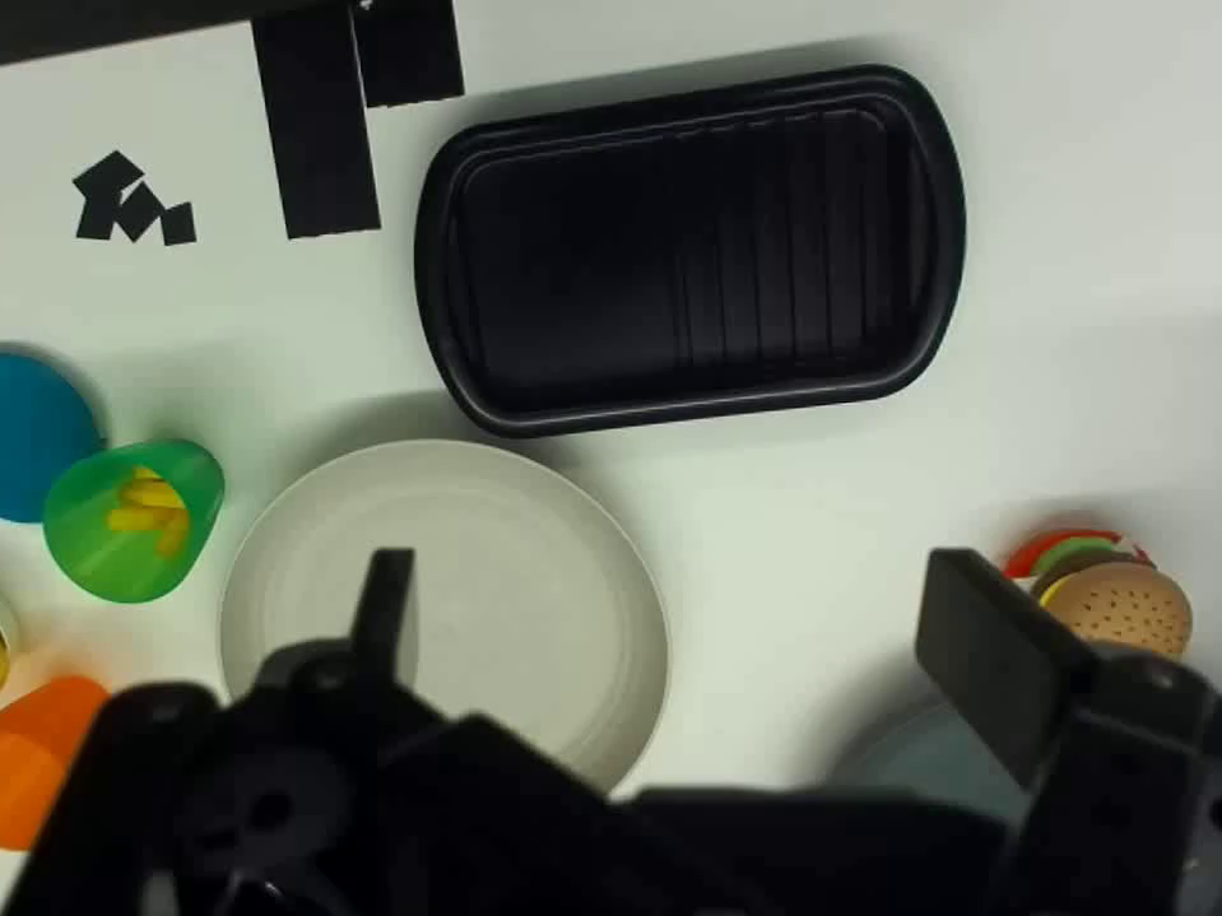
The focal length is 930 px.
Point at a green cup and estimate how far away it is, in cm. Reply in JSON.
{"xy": [79, 517], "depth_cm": 46.4}
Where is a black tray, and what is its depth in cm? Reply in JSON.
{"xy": [581, 282], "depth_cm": 47.3}
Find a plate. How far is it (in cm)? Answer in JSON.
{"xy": [543, 548], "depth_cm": 51.2}
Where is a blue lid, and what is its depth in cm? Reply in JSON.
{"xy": [9, 433], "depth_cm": 52.6}
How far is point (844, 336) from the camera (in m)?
0.470
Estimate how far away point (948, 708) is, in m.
0.517
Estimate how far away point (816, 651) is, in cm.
52.7
